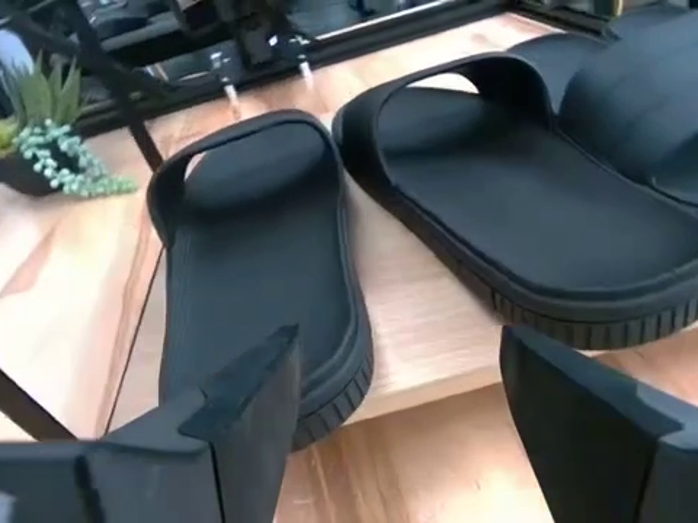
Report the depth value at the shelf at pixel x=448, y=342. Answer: 0.188 m.
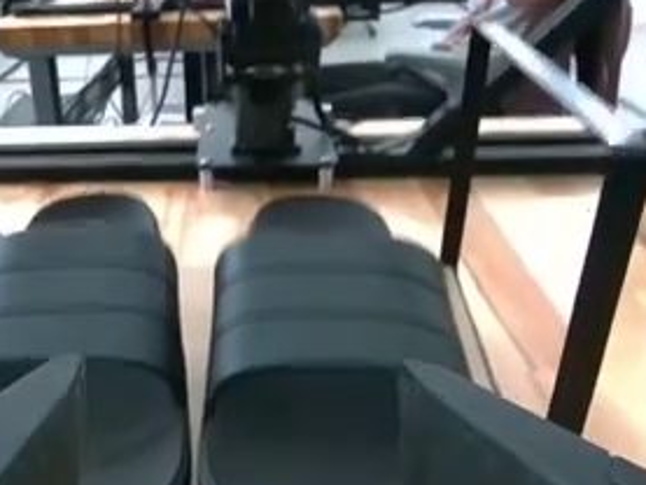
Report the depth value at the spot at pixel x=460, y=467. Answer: 0.089 m.
